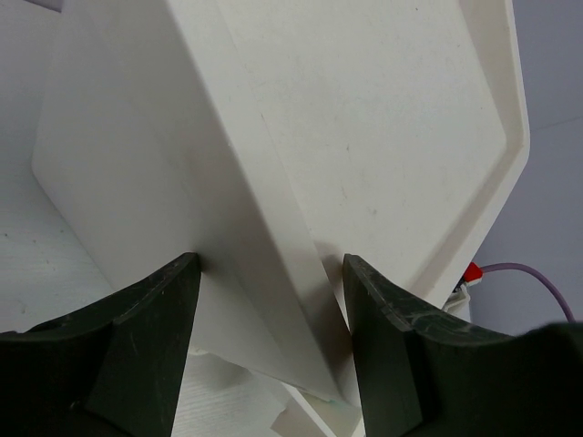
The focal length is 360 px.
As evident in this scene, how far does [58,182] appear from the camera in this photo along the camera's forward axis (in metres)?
0.238

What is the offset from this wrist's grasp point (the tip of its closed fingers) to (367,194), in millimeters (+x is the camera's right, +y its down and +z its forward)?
(47, -30, 29)

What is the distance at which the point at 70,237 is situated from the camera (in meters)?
0.298

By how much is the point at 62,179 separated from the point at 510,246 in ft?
2.494

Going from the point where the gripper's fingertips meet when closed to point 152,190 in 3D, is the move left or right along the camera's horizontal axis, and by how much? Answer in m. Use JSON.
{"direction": "left", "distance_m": 0.045}

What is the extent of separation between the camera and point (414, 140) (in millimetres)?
209

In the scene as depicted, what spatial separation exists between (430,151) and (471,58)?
10.1cm

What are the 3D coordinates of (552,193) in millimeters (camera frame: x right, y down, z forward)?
(494, -53, 652)

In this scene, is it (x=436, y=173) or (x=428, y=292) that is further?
(x=436, y=173)

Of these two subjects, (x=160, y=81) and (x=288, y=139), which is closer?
(x=160, y=81)

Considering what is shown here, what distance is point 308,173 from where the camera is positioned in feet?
0.518

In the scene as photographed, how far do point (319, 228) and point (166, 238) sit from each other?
2.59 inches

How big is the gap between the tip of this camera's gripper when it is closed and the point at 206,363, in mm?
252

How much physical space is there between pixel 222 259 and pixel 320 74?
0.334ft

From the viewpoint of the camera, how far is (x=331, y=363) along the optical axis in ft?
0.381

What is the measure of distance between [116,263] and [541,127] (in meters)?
0.709

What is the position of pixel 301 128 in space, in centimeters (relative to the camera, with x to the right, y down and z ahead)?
(0.7, -4.1, 15.9)

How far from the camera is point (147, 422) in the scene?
0.093 metres

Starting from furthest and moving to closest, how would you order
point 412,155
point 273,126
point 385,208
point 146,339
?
1. point 412,155
2. point 385,208
3. point 273,126
4. point 146,339

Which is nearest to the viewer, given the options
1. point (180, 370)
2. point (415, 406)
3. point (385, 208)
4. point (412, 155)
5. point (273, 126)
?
point (415, 406)

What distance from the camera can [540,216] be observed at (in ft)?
2.178

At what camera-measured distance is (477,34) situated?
0.853 ft

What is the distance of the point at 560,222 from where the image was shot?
63.9 centimetres

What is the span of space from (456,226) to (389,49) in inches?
4.50

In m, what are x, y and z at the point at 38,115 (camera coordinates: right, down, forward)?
(-0.205, -0.089, 0.295)

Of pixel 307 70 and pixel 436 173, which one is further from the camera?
pixel 436 173

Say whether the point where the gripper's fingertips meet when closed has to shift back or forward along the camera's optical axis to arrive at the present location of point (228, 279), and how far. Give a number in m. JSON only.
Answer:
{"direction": "back", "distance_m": 0.019}
